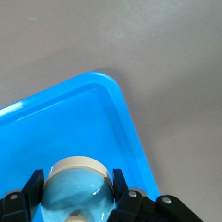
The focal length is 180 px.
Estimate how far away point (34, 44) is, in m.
0.24
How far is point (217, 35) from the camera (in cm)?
24.1
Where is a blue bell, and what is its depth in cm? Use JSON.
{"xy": [76, 196], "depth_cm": 12.2}
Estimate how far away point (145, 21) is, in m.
0.24
